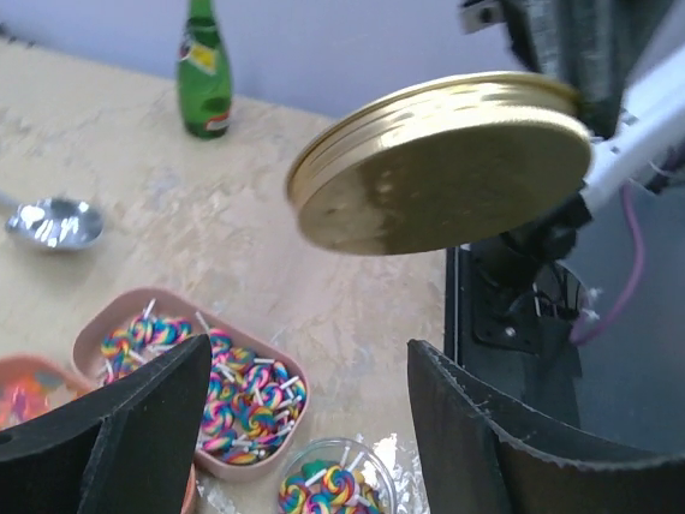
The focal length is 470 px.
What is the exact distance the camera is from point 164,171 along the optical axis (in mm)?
563

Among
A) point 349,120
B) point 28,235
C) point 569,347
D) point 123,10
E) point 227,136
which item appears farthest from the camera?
point 123,10

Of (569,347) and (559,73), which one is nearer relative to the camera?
(559,73)

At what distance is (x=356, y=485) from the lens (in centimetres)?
31.9

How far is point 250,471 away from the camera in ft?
1.068

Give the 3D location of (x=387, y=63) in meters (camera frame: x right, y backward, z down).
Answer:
(0.064, -0.679, -0.278)

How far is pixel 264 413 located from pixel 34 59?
0.647m

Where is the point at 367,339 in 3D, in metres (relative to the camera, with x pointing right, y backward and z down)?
(0.024, -0.458, 0.081)

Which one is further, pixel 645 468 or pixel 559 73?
pixel 559 73

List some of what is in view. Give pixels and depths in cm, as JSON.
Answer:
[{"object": "gold lid", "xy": [446, 165], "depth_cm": 11.1}, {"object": "candies", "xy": [236, 387], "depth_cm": 38.3}, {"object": "jar", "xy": [388, 489], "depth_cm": 33.4}]

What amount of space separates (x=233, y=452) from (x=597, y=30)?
315 millimetres

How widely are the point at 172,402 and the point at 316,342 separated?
340mm

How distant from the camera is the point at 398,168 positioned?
0.360ft

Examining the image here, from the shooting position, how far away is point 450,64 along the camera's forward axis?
26.30 inches

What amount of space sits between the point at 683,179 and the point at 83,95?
2.883 feet

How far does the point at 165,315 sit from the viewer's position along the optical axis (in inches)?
16.54

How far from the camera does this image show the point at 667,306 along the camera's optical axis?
0.550 metres

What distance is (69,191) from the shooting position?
51.5 cm
